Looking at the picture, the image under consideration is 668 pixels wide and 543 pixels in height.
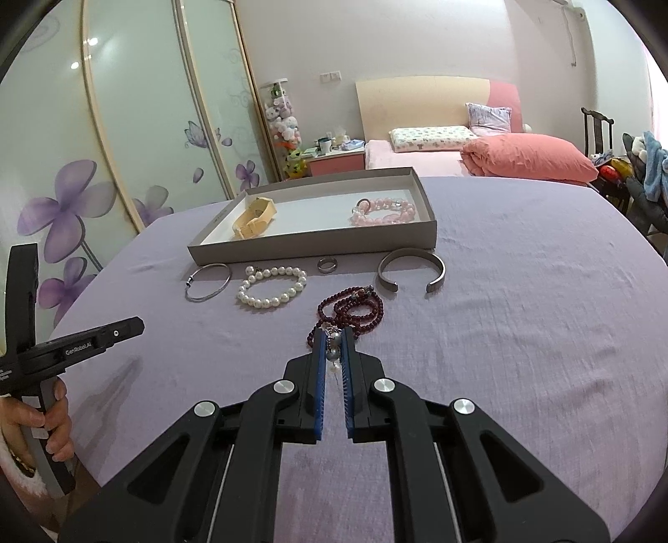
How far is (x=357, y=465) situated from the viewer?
0.401ft

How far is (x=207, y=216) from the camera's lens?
511 millimetres

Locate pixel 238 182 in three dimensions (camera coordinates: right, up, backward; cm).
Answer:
(-68.2, 63.7, -168.3)

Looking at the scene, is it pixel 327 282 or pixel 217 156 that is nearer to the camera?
pixel 327 282

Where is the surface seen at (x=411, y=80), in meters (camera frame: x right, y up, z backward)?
(0.636, 1.548, -1.604)

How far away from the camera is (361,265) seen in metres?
0.272

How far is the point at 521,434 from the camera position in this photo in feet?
0.346

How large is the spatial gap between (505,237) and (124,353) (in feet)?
1.600

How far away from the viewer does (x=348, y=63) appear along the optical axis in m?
1.627

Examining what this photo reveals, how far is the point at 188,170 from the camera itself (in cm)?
121.6

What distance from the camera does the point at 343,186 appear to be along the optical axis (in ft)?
1.437

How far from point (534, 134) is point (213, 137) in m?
1.899

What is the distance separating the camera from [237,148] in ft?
5.446

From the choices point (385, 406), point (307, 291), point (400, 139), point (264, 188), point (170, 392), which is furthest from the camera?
point (400, 139)

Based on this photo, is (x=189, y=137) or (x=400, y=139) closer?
(x=189, y=137)

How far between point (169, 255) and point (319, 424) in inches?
17.95

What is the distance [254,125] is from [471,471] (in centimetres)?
236.8

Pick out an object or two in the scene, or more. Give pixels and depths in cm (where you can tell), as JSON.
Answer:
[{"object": "silver cuff", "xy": [411, 272], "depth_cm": 24.9}, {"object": "thin silver bangle", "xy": [209, 282]}, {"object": "pink bead bracelet", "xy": [382, 213]}, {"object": "ring", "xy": [327, 265]}, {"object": "grey tray", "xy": [317, 242], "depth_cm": 28.4}, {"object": "yellow watch", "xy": [255, 217]}]
